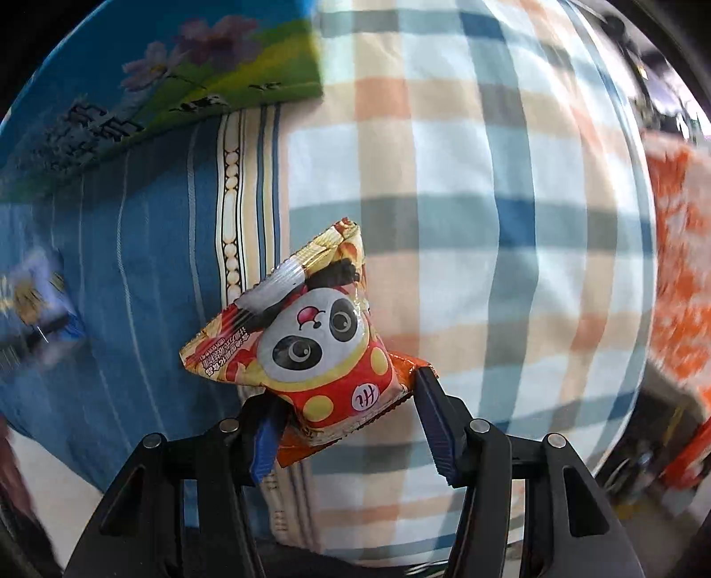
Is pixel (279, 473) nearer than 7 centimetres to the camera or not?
no
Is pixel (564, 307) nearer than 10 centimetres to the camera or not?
no
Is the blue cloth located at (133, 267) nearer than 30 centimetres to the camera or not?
yes
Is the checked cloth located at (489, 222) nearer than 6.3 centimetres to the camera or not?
no
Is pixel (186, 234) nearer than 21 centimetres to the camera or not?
yes
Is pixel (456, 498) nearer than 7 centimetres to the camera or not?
no
